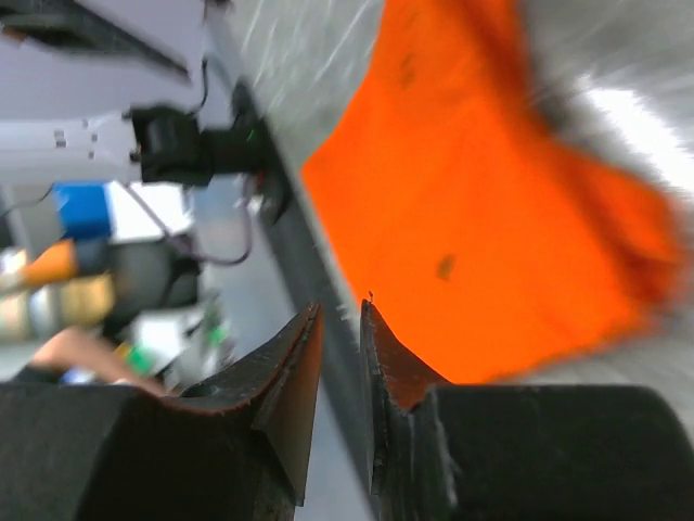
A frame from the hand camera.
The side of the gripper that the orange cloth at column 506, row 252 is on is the right.
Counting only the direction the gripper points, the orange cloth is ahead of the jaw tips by 5.7 cm.
